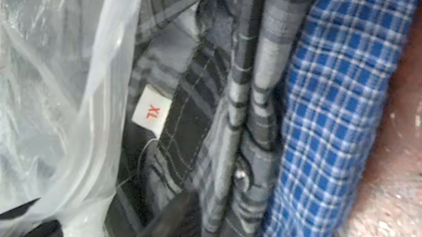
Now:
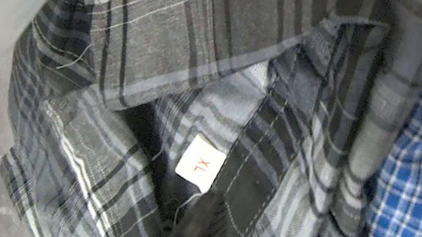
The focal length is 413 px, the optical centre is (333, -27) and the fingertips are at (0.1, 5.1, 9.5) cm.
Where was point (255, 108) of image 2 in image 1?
[190, 55]
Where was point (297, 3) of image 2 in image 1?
out of view
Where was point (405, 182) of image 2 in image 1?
[312, 93]
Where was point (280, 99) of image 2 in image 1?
[210, 45]
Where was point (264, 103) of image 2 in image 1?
[198, 50]
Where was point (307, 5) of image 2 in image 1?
out of view
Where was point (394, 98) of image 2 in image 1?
[278, 14]
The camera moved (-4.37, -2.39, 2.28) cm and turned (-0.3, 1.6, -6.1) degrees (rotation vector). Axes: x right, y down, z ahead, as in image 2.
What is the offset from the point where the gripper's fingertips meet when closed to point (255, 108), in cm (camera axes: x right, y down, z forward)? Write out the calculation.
In image 1: (190, 55)
Lens distortion: small
Without the rotation = (190, 55) rotated by (0.3, -1.6, 6.1) degrees = (169, 37)
Shift in x = 169 - 255 = -86 px
Pixels from centre = 169 - 333 = -164 px
Depth = (focal length · move right - pixels from centre · move ahead) / shift = (413 · (-4.37) - (-164) · 2.28) / (-86) = (-1804.81 - (-373.92)) / (-86) = -1430.89 / (-86) = 16.6 cm
Right of the camera ≈ -3.1 cm
Down from the camera ≈ 5.0 cm
Offset = (right, down, depth) - fingertips = (-3.1, 5.0, 16.6) - (0.1, 5.1, 9.5) = (-3.2, -0.1, 7.1) cm
Between the fingers? no
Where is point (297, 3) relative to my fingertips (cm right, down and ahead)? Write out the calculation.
In image 1: out of view, so can't triangulate
Depth by eye ≈ 13.1 cm
Right of the camera = (x - centre x) · depth / focal length = (297 - 333) · 13.1 / 413 = -1.1 cm
Down from the camera = (y - centre y) · depth / focal length = (3 - (-27)) · 13.1 / 413 = 1.0 cm
Offset = (right, down, depth) - fingertips = (-1.1, 1.0, 13.1) - (0.1, 5.1, 9.5) = (-1.2, -4.1, 3.6) cm
Between the fingers? no
